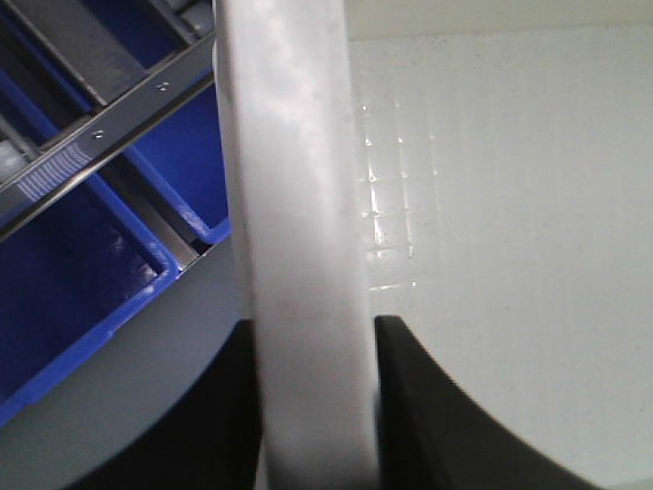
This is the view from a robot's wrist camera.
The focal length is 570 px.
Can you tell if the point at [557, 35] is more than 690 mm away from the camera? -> no
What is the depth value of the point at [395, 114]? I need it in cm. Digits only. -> 29.1
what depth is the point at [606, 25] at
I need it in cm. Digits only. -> 31.8
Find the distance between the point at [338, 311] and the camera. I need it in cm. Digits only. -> 8.8
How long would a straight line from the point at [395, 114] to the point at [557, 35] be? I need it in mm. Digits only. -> 102
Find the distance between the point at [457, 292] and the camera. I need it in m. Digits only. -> 0.297
